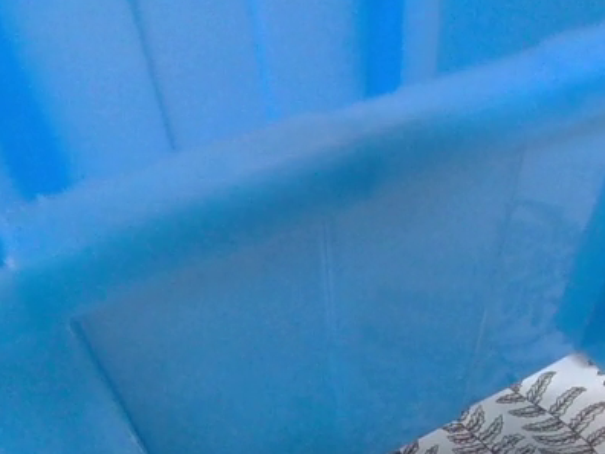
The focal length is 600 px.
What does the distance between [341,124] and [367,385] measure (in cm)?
7.2

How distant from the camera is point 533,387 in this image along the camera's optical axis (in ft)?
0.580

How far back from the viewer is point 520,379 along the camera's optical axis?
0.579ft

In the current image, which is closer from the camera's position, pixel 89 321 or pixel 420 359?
pixel 89 321

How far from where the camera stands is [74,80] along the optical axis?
0.192 m

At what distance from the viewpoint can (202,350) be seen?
89mm

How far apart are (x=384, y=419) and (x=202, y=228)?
96mm

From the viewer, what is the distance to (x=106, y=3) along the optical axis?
0.184m

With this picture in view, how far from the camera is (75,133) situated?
0.202 meters

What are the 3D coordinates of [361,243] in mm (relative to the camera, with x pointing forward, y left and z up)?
(91, -9, -3)

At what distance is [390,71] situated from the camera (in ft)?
0.793

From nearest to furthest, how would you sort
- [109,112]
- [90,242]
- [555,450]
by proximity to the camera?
[90,242] → [555,450] → [109,112]

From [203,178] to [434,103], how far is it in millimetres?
30

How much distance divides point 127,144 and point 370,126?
15.8 cm

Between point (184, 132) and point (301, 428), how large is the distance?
5.09 inches

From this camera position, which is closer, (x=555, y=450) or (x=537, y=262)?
(x=537, y=262)

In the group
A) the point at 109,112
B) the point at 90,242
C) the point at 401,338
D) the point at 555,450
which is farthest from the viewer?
the point at 109,112

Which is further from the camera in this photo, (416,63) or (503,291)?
(416,63)

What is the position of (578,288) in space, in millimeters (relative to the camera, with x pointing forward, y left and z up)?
(147, -70, -15)

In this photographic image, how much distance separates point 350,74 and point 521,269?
138mm

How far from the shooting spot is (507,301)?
13.2cm

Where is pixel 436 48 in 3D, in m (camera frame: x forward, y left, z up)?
(0.239, -0.053, 0.070)

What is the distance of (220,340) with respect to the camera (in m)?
0.089
